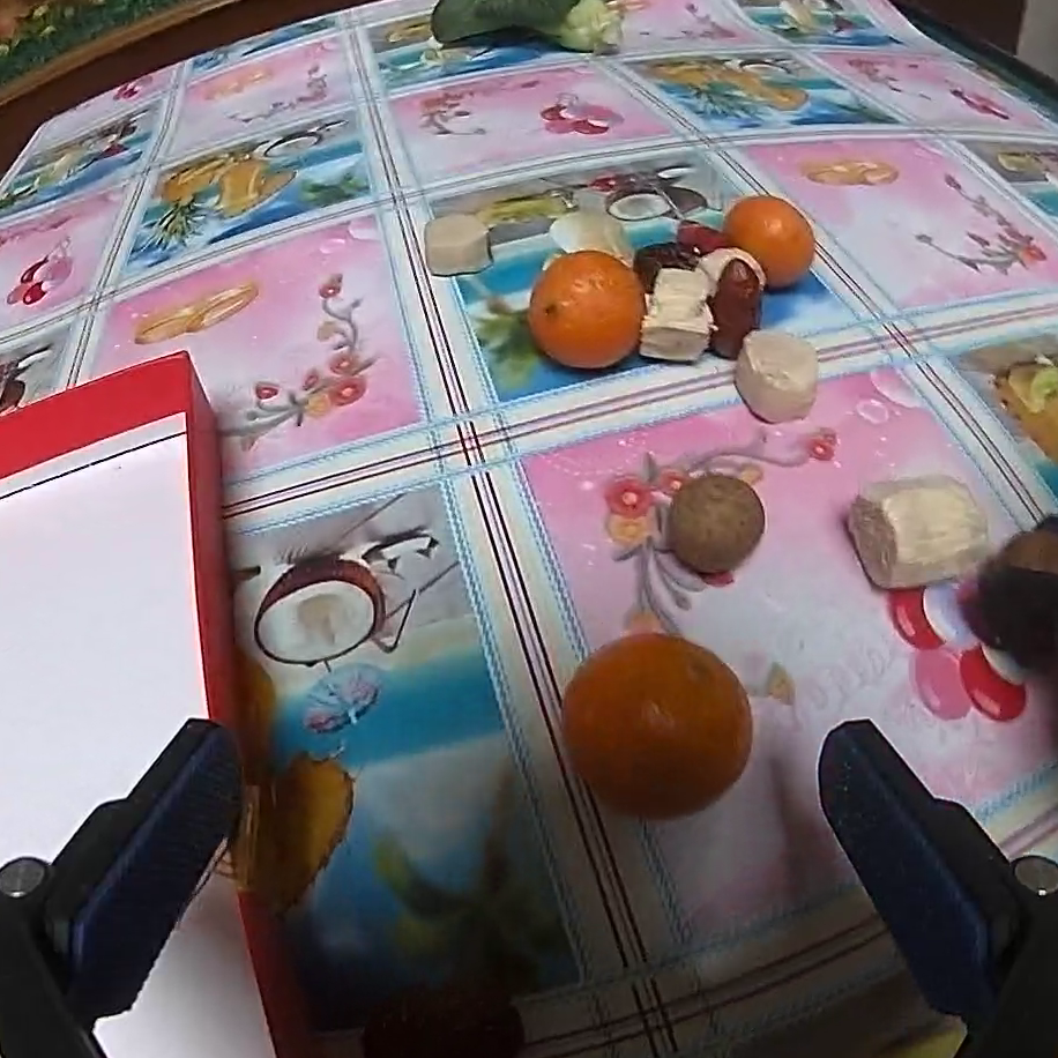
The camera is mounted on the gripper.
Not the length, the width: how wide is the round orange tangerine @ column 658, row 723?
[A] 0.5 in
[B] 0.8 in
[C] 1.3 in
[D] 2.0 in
[C] 1.3 in
